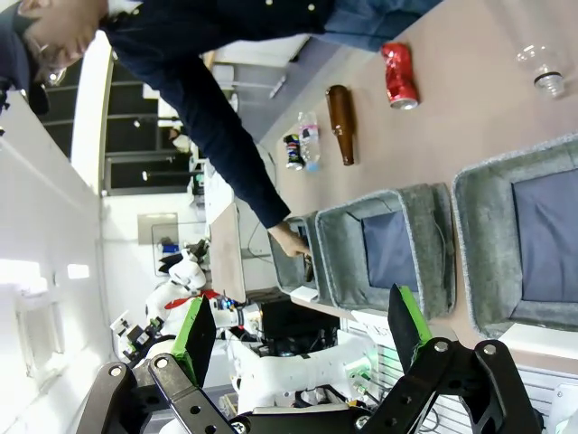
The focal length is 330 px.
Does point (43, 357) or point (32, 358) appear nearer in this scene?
point (32, 358)

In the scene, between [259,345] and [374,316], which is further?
[259,345]

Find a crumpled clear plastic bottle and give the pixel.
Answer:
[309, 141]

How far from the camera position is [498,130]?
0.397 meters

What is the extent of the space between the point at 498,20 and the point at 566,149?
0.791 ft

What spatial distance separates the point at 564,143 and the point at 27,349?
304.5 cm

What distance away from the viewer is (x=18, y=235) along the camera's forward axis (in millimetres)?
2033

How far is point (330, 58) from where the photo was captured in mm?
2374

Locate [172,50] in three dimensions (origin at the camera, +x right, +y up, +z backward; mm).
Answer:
(-233, 344, -567)

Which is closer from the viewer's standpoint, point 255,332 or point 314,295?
point 314,295

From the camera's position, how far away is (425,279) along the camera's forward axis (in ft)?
1.525

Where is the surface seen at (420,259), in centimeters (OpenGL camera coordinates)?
(19.4, -5.4, -46.0)

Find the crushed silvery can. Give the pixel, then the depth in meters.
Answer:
(291, 152), 1.006 meters

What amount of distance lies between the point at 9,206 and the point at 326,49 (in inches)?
110.90

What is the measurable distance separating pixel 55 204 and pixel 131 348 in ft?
10.082

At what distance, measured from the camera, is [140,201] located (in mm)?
5496

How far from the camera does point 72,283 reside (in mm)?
3330

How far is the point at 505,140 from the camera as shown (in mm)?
388

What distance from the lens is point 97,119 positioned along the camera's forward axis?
461.7 cm
